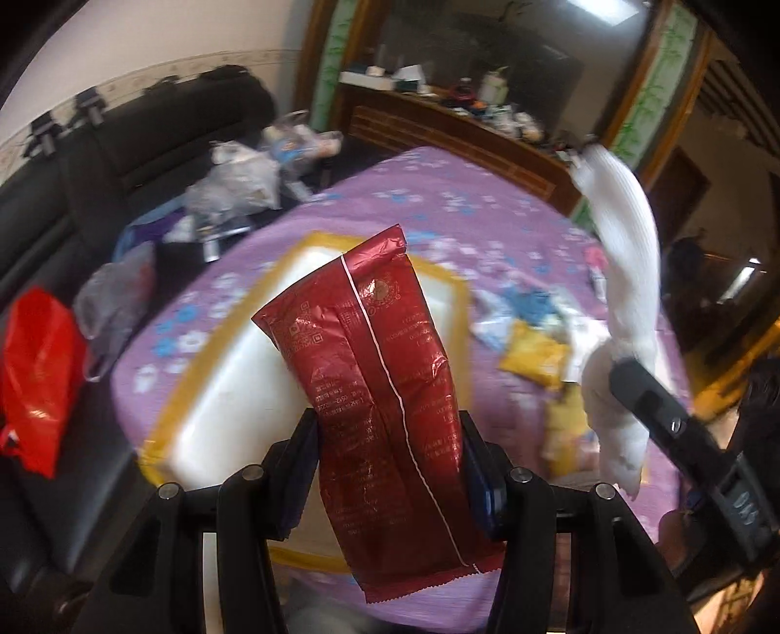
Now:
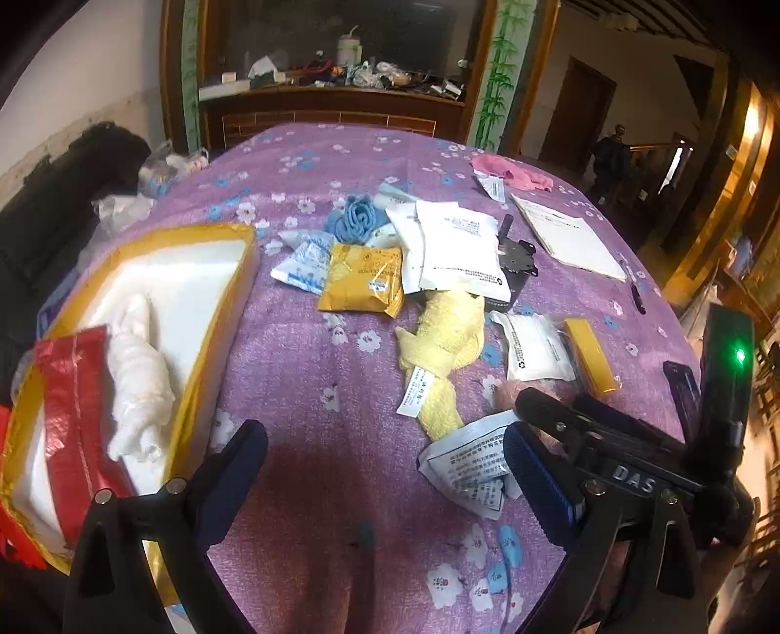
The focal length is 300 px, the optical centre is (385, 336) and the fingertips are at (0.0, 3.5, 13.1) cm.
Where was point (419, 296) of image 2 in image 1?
[568, 384]
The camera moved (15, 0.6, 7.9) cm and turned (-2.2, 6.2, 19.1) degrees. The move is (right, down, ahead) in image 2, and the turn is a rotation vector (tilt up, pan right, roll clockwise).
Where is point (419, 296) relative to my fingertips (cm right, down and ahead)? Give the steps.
Same point in image 1: (568, 384)
Lens distortion: too large to triangulate
Depth by eye ≈ 24.5 cm
Right of the camera = (x − centre x) × depth ÷ focal length = (419 − 385) × 24.5 ÷ 300 = 2.8 cm
Down from the camera = (y − centre y) × depth ÷ focal length = (296 − 336) × 24.5 ÷ 300 = -3.3 cm
Offset = (right, down, depth) − fingertips = (2.8, -3.3, 24.5) − (0.0, 3.5, 13.1) = (2.8, -6.8, 11.4) cm
Between the fingers? no
